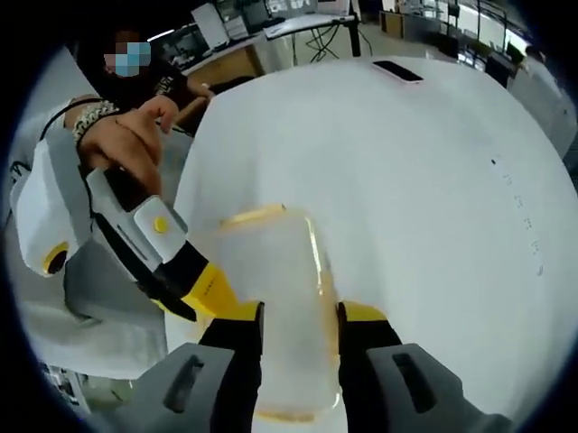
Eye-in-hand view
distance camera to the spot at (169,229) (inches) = 3.0
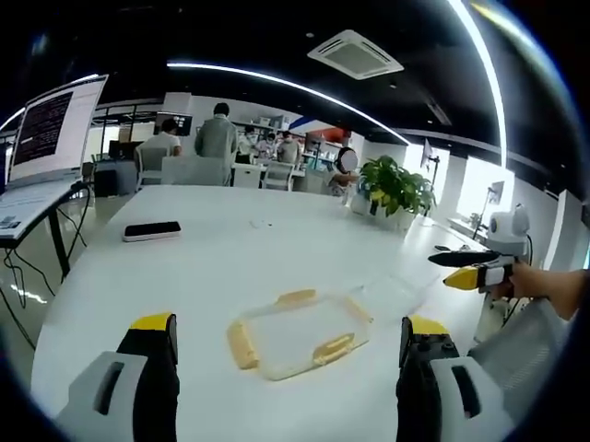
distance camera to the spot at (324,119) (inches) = 234.3
